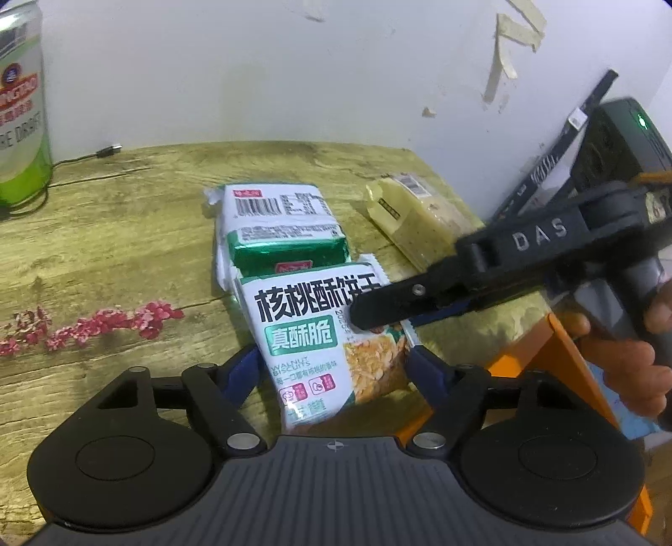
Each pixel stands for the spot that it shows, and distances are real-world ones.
Distance from the point at x=287, y=252 to the point at x=424, y=224? Use a full sentence. Answer: From the point at x=424, y=224 to the point at x=287, y=252 it is 4.7 in.
Is the point at x=188, y=360 nearer the camera than the point at x=149, y=175, or is it the reverse? Use a full sentence. Answer: Of the point at x=188, y=360 and the point at x=149, y=175, nearest the camera position is the point at x=188, y=360.
Distance from camera to the point at x=508, y=171: does it exceed 18 in? True or false? Answer: True.
I want to know how far the point at x=424, y=224 is from the camera. Use a full sentence. Answer: Measured from the camera, the point at x=424, y=224 is 9.6 in away.
The point at x=287, y=252 is how far from the camera? Use a full sentence. Answer: The camera sees the point at x=287, y=252 at a depth of 7.2 in.
Distance from the point at x=188, y=360 to the point at x=328, y=343? Use a full sentence. Answer: A string stretched from the point at x=328, y=343 to the point at x=188, y=360 would measure 3.0 in.
In this image, is the point at x=96, y=321 over 4 in away from the camera? True or false? Answer: True.
